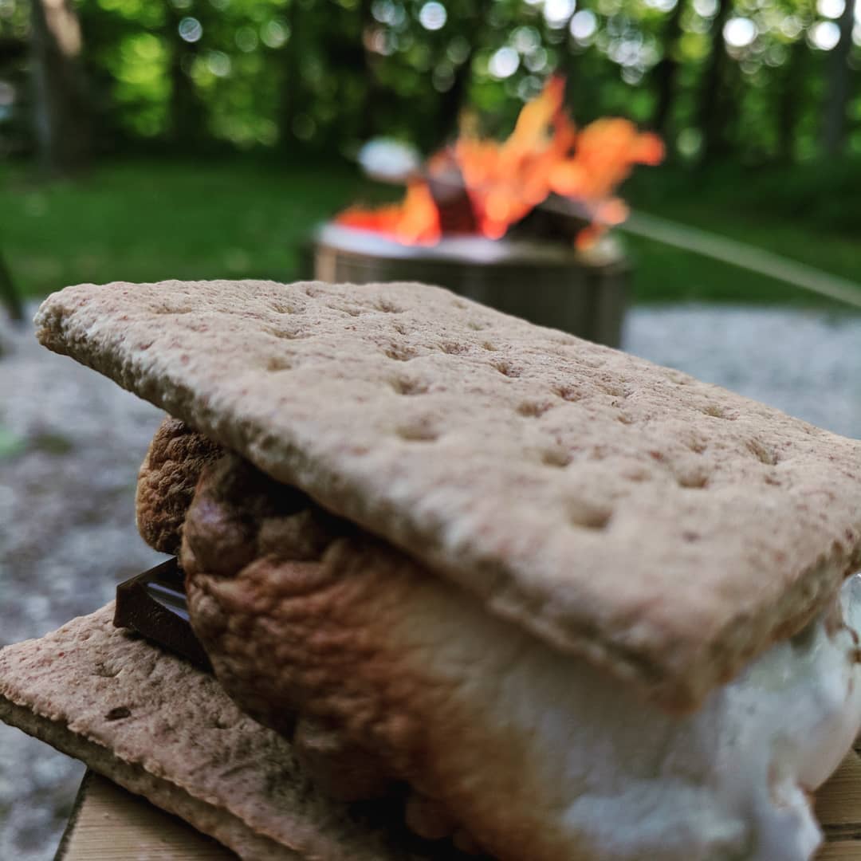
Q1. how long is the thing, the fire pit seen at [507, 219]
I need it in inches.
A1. 21.7 in

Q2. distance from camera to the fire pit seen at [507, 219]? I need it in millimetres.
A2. 2186 mm

